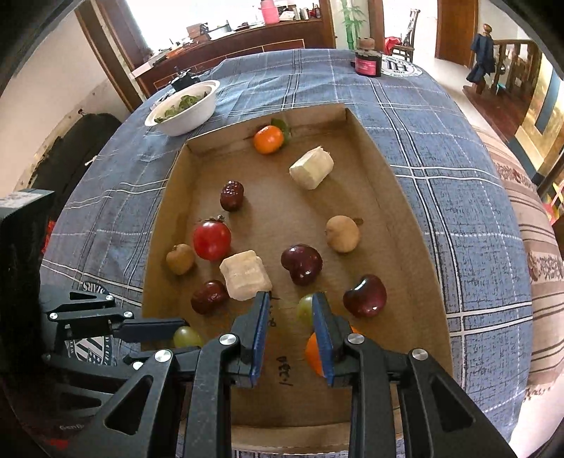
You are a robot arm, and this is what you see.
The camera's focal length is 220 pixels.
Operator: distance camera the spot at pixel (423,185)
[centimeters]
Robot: About 19 centimeters from the camera.
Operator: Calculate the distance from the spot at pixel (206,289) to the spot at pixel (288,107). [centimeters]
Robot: I'd say 29 centimeters.
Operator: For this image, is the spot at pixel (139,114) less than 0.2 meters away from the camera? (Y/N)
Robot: N
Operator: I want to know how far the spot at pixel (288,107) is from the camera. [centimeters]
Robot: Estimated at 30 centimeters.
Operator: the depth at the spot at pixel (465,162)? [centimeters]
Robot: That's 18 centimeters.
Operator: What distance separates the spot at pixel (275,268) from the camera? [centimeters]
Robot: It's roughly 17 centimeters from the lens.
